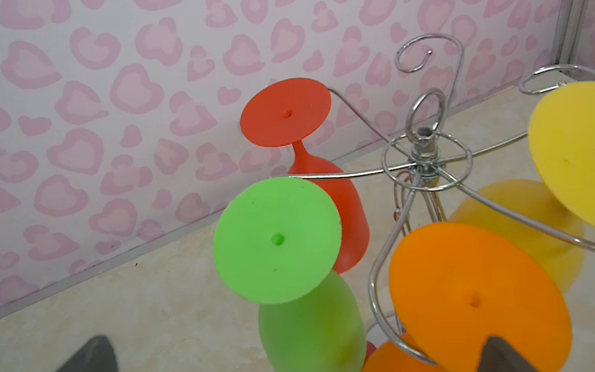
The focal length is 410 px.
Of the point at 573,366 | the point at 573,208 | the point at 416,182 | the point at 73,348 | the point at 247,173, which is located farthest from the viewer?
the point at 247,173

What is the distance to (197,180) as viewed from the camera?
699 millimetres

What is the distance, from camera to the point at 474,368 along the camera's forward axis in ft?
0.56

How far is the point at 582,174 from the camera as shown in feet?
0.62

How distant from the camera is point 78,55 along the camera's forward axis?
51.7cm

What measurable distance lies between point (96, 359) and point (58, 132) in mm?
566

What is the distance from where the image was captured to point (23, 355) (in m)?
0.61

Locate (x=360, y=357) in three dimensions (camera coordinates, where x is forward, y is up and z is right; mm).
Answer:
(338, -119, 47)

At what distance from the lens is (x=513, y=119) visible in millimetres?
752

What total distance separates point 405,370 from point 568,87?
16.6 centimetres

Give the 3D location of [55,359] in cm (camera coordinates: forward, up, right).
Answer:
(59.9, -21.7, -33.2)

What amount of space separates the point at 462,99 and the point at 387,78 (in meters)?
0.20

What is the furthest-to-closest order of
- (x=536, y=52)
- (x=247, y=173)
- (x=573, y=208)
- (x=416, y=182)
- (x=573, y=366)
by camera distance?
(x=536, y=52) > (x=247, y=173) > (x=573, y=366) > (x=416, y=182) > (x=573, y=208)

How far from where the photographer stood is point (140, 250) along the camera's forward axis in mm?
707

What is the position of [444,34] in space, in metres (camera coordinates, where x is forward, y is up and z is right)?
(0.670, 0.239, 0.246)

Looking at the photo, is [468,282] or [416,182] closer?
[468,282]

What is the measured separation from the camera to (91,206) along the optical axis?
0.65 meters

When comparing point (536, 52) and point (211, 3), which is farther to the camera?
point (536, 52)

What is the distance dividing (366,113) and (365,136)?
4.5 centimetres

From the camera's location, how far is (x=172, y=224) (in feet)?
2.41

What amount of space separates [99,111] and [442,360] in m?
0.55

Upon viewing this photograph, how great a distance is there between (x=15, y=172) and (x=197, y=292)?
0.983 feet

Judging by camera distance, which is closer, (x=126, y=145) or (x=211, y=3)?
(x=211, y=3)
